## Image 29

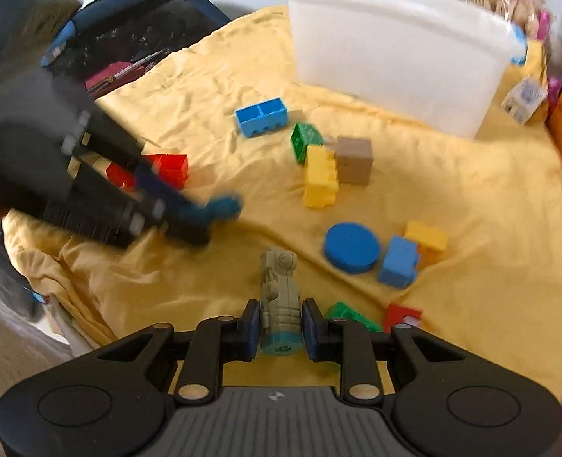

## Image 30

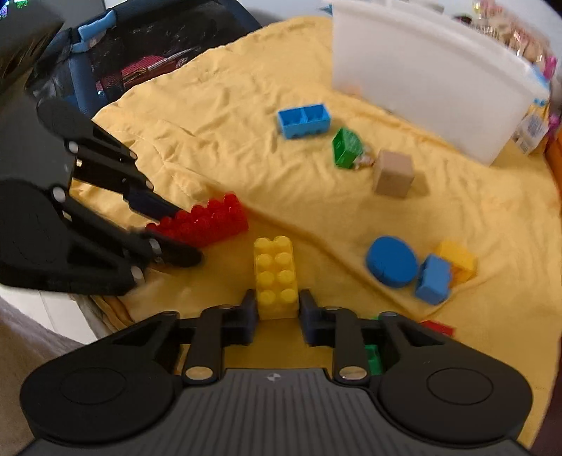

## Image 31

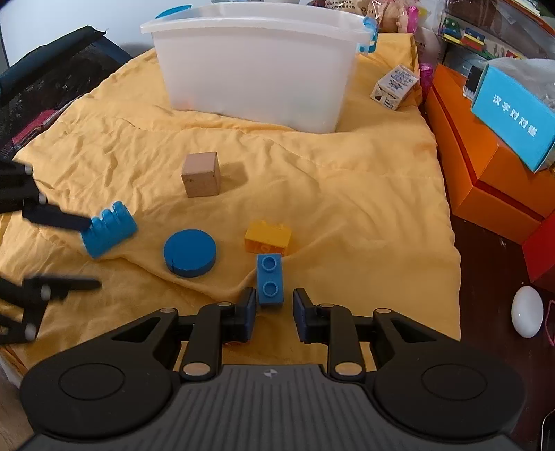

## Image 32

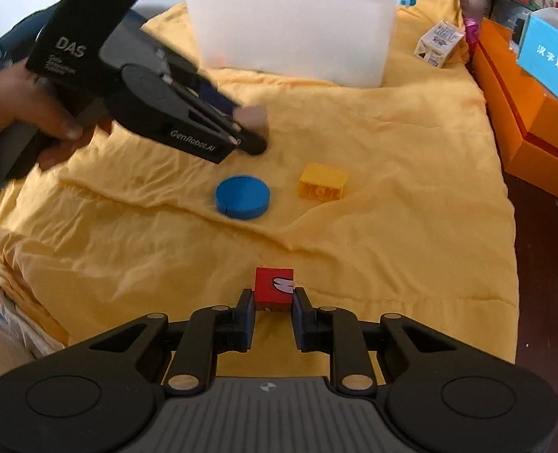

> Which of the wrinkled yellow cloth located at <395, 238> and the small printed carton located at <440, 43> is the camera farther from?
The small printed carton.
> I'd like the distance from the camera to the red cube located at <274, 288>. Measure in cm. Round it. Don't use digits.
Fourteen centimetres.
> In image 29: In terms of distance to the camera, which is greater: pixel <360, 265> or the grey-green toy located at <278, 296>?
Pixel <360, 265>.
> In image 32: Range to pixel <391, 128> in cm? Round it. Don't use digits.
Twenty-five centimetres.
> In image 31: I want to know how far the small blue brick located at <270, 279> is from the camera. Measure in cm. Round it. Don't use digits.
Fifteen centimetres.
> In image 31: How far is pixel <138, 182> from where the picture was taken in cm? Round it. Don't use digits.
Twenty-three centimetres.
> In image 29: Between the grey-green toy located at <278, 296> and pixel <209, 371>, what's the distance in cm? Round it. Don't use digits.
Seven centimetres.
